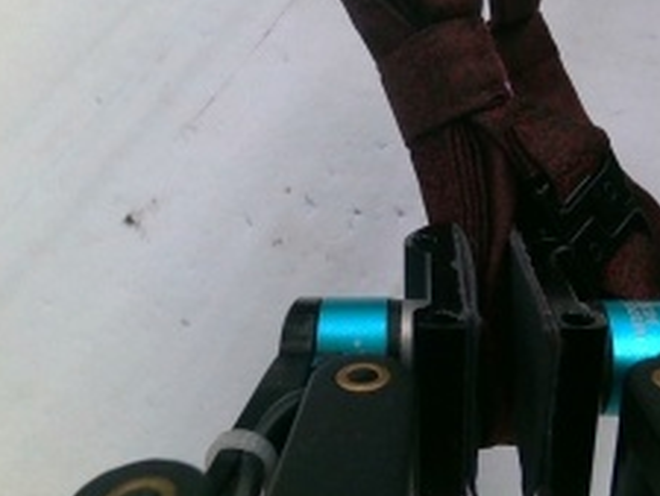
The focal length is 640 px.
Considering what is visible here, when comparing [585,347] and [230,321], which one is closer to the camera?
[585,347]

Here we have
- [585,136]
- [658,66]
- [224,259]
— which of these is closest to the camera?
[585,136]

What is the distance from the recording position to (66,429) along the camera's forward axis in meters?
0.188

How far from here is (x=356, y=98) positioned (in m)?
0.238

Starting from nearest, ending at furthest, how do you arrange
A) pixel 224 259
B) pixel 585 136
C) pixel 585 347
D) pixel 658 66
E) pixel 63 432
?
1. pixel 585 347
2. pixel 585 136
3. pixel 63 432
4. pixel 224 259
5. pixel 658 66

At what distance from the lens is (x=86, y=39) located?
270 millimetres

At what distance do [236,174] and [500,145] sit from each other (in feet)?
0.489

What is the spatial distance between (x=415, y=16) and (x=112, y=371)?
0.145m

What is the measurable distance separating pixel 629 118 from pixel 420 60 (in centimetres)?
16.1

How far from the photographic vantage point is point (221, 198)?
0.728ft

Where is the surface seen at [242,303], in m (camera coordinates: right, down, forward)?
(-0.026, 0.017, 0.201)

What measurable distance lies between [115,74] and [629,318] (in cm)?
23.3

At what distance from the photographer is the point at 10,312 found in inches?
8.26

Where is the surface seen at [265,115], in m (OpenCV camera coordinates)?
(-0.023, -0.048, 0.239)

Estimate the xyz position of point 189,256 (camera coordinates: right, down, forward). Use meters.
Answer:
(-0.044, 0.003, 0.212)

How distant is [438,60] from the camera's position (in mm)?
90

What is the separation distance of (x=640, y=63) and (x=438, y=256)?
0.197 m

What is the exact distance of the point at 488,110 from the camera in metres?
0.090

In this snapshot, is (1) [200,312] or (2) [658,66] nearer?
(1) [200,312]

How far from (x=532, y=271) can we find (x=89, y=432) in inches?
5.86

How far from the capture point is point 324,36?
257 mm

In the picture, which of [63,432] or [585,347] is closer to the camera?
[585,347]

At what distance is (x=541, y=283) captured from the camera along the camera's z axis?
79mm
